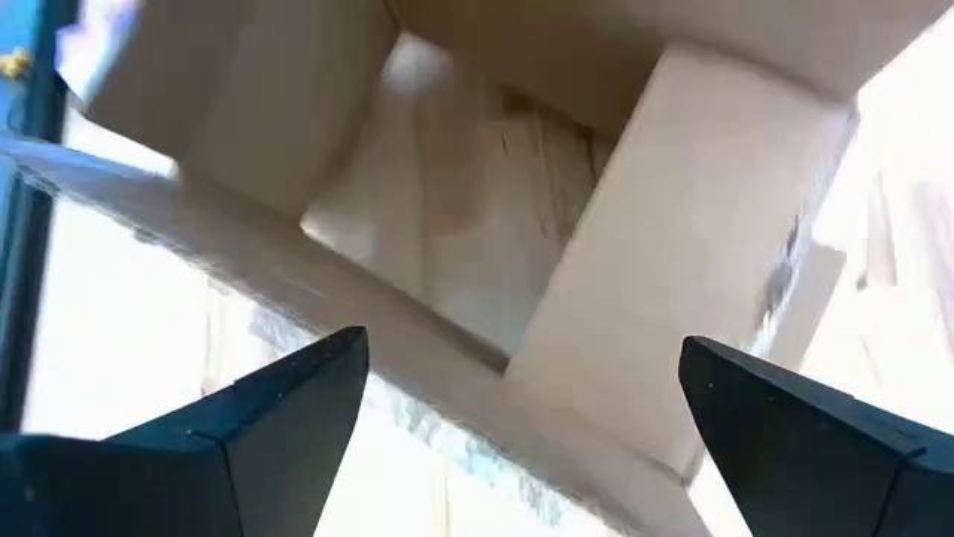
how far from the box seen at (492, 255) are the gripper tips right now
Use cm.
about 23.3 cm

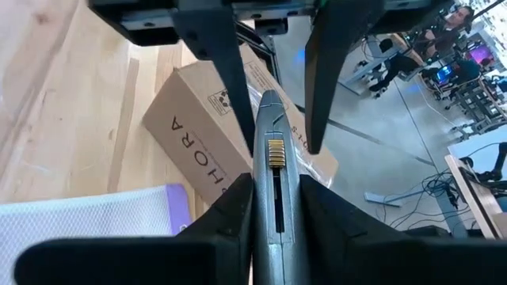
how far from the box seen at (199, 134) are the gripper tips right now
Use cm.
about 23.5 cm

